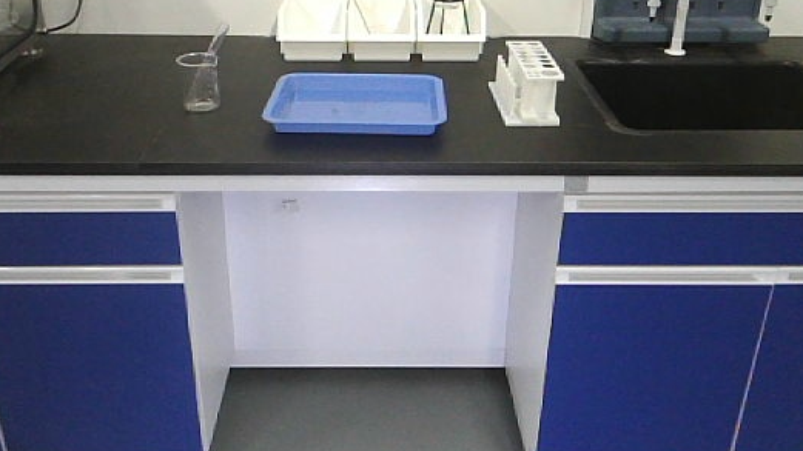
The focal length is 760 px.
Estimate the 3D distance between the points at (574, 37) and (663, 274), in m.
0.731
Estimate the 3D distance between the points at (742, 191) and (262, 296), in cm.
105.8
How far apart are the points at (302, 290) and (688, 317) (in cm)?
84.5
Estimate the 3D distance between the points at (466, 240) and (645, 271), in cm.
45.9
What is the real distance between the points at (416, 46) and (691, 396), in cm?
92.6
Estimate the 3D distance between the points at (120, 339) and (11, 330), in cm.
20.6
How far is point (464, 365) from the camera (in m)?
1.894
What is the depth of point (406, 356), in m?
1.874
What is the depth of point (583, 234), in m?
1.337
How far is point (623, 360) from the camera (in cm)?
146.2
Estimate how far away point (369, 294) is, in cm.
180.2
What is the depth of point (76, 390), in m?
1.506
